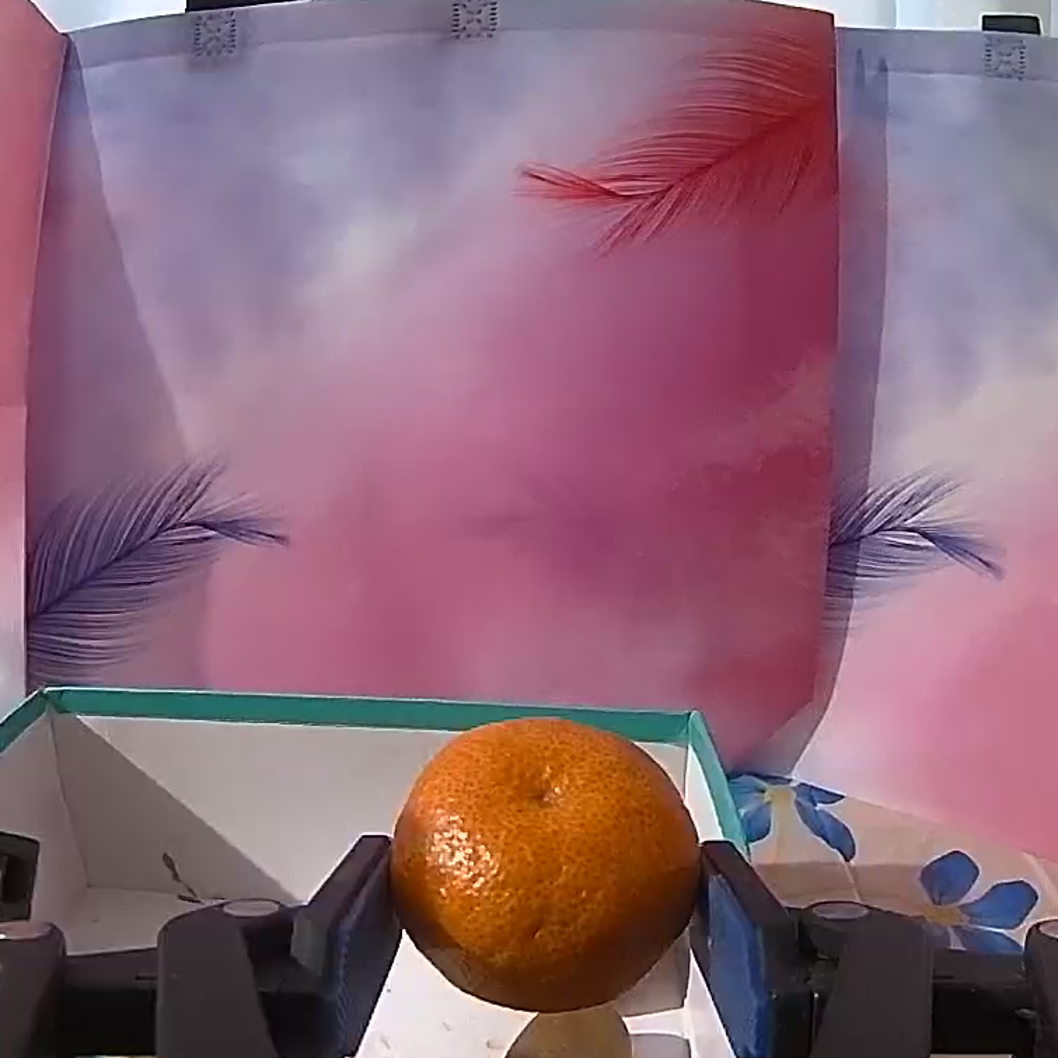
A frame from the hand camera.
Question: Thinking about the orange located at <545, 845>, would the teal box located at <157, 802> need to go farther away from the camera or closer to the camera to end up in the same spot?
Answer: Closer.

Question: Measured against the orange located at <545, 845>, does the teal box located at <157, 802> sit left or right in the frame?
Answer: Left.

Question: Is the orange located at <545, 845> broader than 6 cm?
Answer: Nope.

